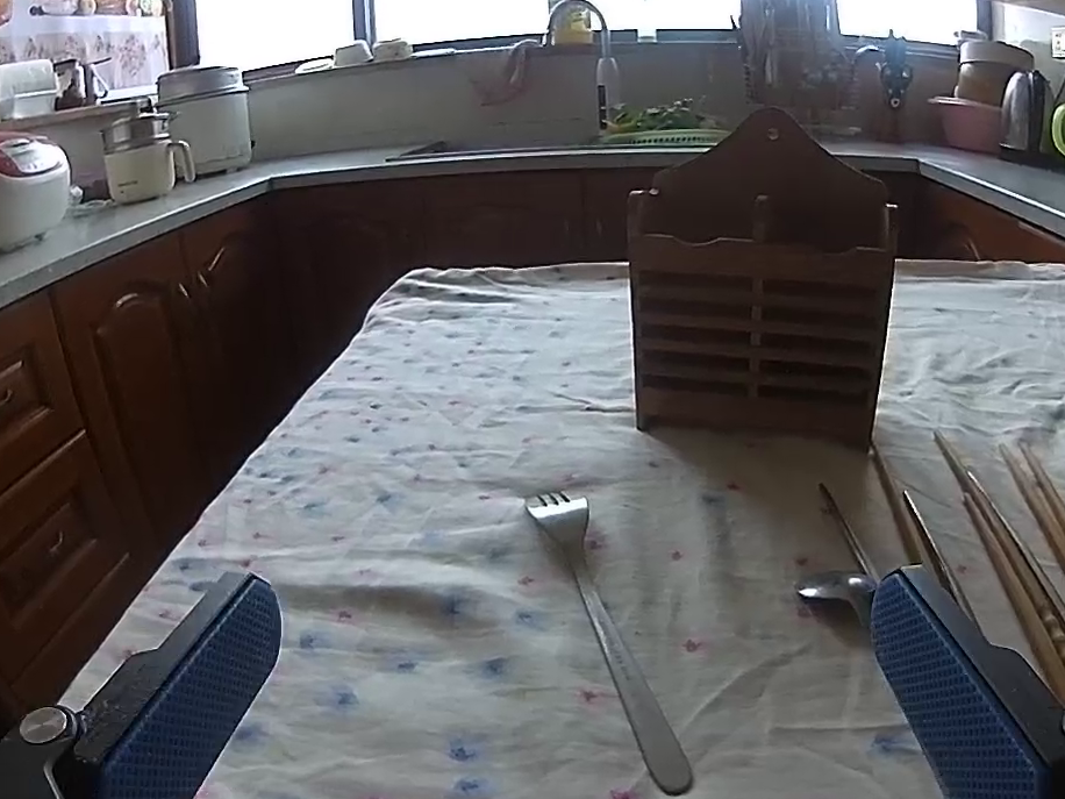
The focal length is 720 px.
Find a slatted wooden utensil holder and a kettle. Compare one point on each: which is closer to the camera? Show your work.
Slatted wooden utensil holder: pixel (764, 245), depth ≈ 36.3 cm
Kettle: pixel (1028, 99), depth ≈ 129.6 cm
Comparison: 36.3 < 129.6
Closer: slatted wooden utensil holder
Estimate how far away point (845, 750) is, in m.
0.20
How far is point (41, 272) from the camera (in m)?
0.82
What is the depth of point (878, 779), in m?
0.19
